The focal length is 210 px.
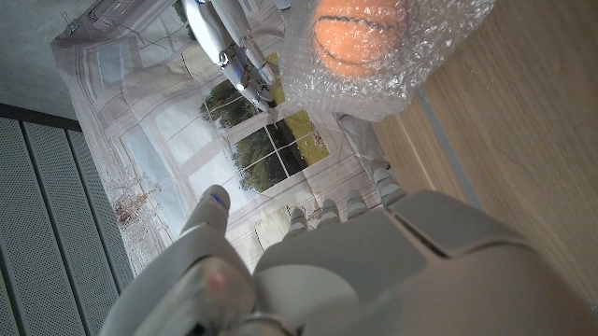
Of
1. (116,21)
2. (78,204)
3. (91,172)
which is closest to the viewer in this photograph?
(116,21)

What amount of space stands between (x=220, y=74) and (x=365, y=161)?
48.8cm

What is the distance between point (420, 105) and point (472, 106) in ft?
0.304

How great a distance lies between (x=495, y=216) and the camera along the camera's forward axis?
0.264 metres

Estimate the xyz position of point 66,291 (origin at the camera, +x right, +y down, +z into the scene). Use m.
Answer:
(-1.085, 0.518, 0.992)

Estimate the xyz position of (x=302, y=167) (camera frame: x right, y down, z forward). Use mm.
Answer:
(20, -15, 544)

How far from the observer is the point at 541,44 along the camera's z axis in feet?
0.493

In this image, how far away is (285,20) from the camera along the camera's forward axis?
2.093 ft

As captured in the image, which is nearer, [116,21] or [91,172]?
[116,21]

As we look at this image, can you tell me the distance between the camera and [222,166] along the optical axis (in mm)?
574

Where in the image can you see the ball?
(360, 37)

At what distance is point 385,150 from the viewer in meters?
0.540

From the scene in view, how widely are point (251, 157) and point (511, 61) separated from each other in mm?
485

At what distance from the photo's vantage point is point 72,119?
1.377m

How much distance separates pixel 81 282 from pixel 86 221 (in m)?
0.310

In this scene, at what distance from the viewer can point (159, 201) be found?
2.071 feet

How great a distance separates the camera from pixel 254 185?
546mm

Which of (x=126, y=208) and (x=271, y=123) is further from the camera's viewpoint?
(x=126, y=208)
